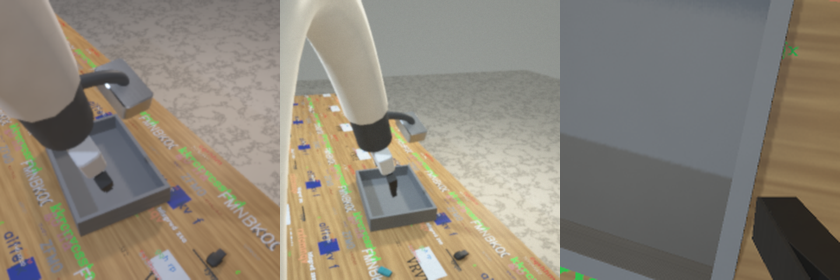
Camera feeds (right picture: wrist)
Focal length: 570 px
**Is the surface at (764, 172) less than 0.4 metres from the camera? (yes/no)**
yes

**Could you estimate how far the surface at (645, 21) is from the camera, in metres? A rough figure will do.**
0.22 metres

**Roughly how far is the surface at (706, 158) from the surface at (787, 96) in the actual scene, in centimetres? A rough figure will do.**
4 centimetres

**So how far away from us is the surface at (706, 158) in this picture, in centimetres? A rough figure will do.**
22 centimetres

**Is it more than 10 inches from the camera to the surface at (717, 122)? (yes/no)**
no

